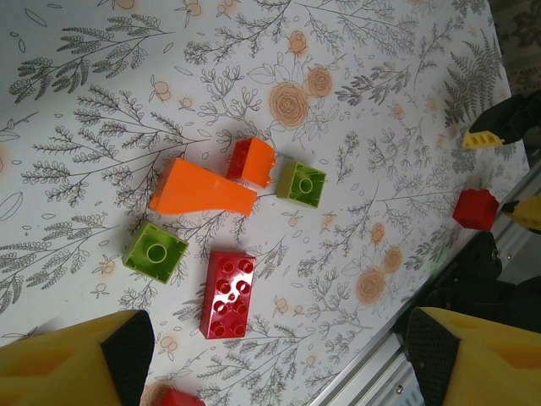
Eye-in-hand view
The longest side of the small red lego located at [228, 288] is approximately 63 millimeters.
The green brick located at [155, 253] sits 223 millimeters from the camera.
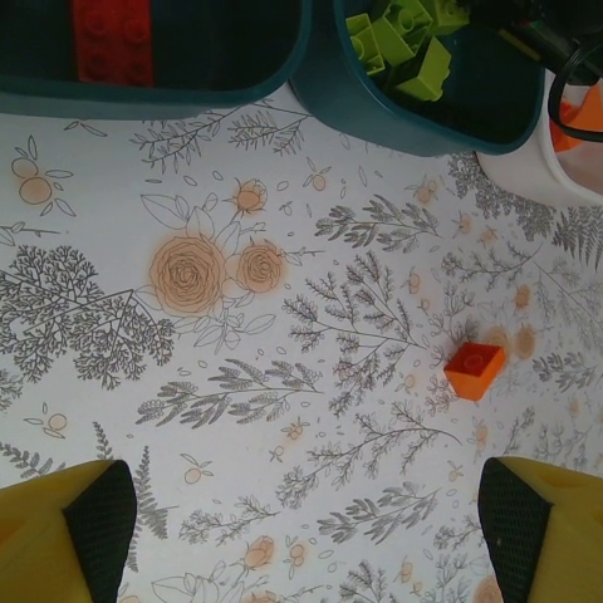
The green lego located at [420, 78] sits 287 millimeters from the camera.
